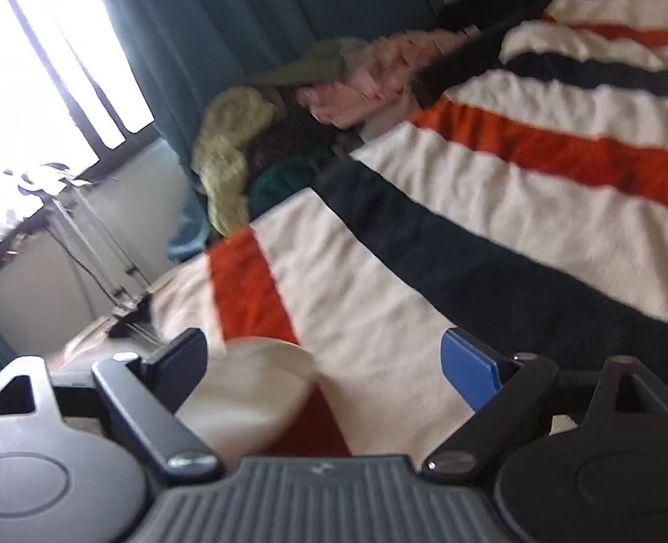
1. Please tell me whether point (65,137) or point (336,417) is farther from the camera.
Point (65,137)
2. Let me know the depth of point (358,38). Roughly is fine.
1764 mm
3. What distance is there between point (358,38) and point (454,404)? Roughly is fine.
1858 mm
4. In this picture, how far from the camera is point (454,404)? Roughly is fine.
273 mm
5. Camera-wise, point (382,176) or point (151,210), which is closer?
Point (382,176)
6. depth from camera for point (145,372)
Roughly is fine.
99 mm
